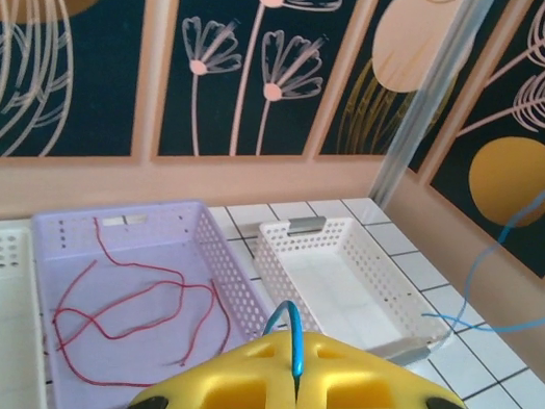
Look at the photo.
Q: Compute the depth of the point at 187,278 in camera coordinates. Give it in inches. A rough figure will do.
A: 26 inches
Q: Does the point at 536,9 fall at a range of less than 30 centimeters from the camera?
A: no
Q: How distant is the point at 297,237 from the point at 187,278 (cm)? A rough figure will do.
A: 21 centimeters
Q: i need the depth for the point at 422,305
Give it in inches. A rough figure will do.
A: 26 inches
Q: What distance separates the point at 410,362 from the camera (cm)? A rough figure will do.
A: 55 centimeters
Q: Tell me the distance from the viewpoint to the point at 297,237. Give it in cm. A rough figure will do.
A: 75 centimeters
